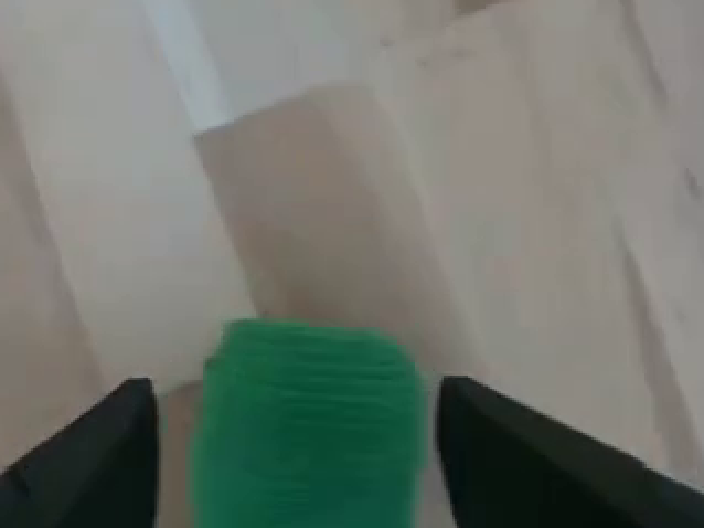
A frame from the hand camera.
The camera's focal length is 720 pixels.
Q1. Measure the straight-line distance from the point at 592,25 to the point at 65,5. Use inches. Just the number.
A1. 5.0

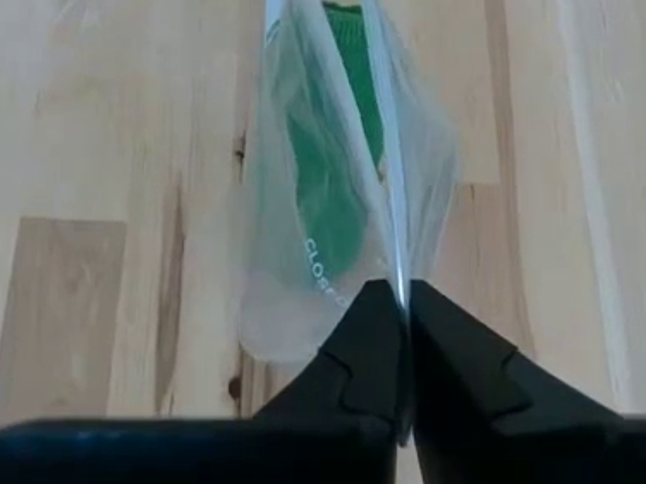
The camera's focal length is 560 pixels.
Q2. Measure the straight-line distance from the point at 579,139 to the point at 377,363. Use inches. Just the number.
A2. 10.3

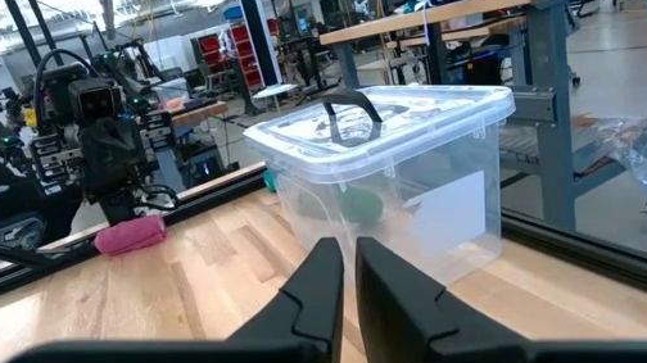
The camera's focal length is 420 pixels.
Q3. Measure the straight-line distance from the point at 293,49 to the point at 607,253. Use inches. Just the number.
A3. 193.8

